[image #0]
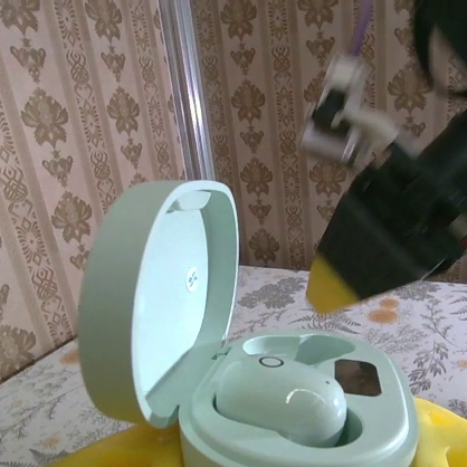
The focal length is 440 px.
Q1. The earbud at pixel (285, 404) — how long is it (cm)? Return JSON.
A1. {"value_cm": 2.1}

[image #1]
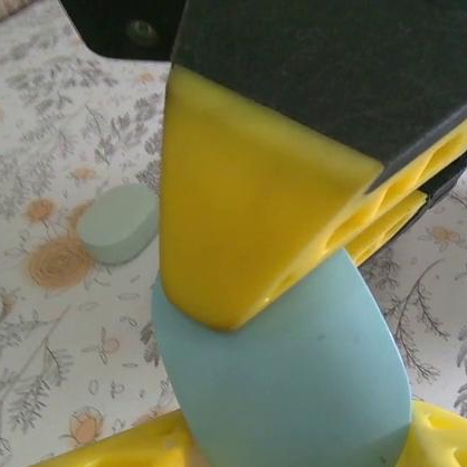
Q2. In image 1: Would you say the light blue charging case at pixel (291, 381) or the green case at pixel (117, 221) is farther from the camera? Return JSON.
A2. {"value": "green case"}

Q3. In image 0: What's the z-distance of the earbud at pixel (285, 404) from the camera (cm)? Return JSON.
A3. {"value_cm": 6.4}

